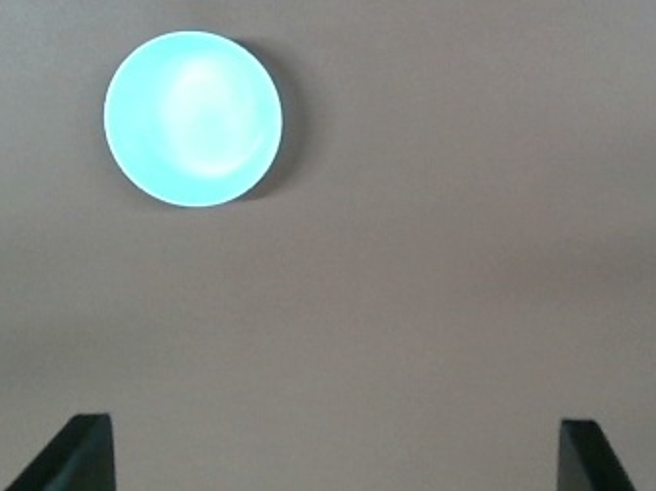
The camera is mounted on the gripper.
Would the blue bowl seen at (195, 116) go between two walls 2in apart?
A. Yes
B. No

B. No

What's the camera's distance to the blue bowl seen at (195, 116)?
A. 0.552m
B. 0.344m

A. 0.552m

